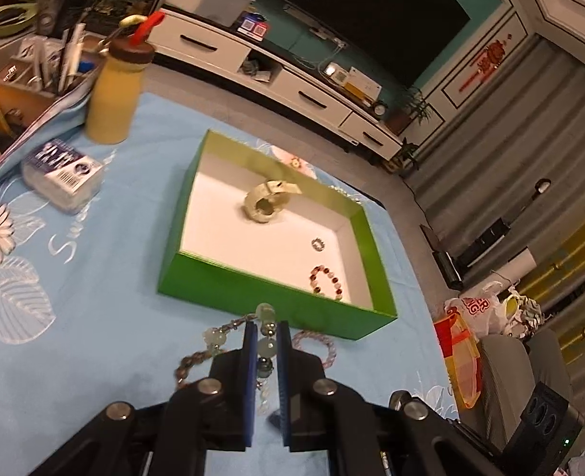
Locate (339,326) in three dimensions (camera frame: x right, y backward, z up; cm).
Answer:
(5.8, -34.0, -10.5)

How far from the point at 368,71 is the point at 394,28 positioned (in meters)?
0.438

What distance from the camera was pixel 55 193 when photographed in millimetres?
224

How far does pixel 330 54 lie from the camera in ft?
6.090

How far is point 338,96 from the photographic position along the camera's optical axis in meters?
1.839

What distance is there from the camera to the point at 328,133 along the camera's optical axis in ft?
6.951

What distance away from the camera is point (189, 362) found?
0.231 m

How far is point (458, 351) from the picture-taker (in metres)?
0.841

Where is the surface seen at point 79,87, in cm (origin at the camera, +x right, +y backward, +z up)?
(-24.5, -24.8, 18.6)

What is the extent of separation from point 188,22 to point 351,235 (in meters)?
1.576

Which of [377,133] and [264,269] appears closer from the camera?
[264,269]

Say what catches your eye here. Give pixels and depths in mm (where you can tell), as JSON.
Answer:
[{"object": "pale green jade-bead strand", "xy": [267, 348]}, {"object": "light blue floral tablecloth", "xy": [26, 381], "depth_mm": 133}, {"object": "red-and-white bead bracelet", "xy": [324, 280]}, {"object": "small silver ring", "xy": [316, 243]}, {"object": "cream-coloured watch", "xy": [265, 200]}]

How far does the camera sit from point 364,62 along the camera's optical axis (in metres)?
1.926

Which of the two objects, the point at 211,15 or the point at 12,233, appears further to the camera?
the point at 211,15

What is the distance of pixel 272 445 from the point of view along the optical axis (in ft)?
0.751

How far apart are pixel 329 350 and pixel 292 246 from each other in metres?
0.155

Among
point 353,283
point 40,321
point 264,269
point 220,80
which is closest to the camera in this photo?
point 40,321

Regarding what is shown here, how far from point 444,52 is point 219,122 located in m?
2.391
